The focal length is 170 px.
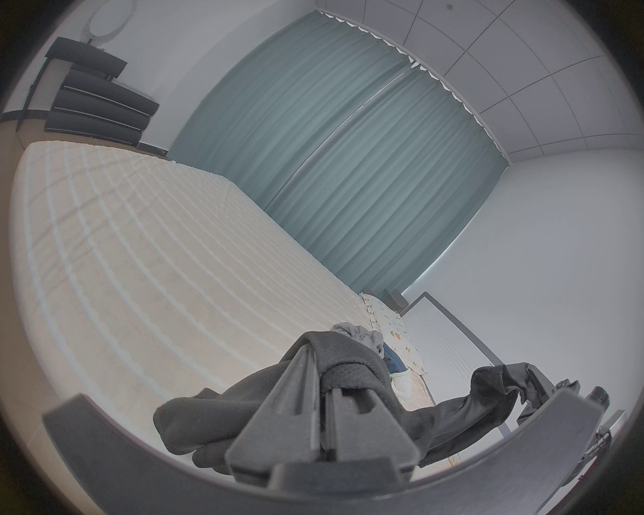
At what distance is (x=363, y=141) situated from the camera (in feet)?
4.940

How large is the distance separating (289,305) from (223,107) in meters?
2.328

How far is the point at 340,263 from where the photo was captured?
1.812m

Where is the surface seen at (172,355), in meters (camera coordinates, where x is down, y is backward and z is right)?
(0.167, -0.217, -0.254)

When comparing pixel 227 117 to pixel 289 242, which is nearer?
pixel 289 242

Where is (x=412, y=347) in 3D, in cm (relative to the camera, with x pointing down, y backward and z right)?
(59.3, -99.1, 60.3)

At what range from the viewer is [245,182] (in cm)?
167.7

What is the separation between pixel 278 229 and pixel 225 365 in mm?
1104

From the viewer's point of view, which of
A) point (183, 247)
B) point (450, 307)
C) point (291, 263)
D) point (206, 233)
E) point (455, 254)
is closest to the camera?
point (183, 247)

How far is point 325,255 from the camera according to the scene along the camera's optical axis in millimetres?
1801

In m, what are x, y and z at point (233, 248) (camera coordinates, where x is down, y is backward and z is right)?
(-0.036, -0.633, -0.339)

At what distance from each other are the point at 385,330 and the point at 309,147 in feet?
5.645

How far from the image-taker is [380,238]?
1.724 m

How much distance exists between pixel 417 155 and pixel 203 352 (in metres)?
2.112

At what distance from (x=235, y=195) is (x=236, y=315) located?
104.6 centimetres

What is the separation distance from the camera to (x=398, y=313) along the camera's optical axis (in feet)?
5.115

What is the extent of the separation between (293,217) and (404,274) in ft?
4.382

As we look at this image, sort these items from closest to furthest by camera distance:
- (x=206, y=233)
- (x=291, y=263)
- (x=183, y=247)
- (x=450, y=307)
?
(x=183, y=247) → (x=206, y=233) → (x=291, y=263) → (x=450, y=307)

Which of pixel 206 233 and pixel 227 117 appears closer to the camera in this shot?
pixel 206 233

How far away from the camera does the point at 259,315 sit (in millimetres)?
471

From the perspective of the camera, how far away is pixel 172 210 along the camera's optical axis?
1.589 ft

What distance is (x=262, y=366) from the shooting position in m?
0.344

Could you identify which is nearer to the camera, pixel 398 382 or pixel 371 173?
pixel 398 382
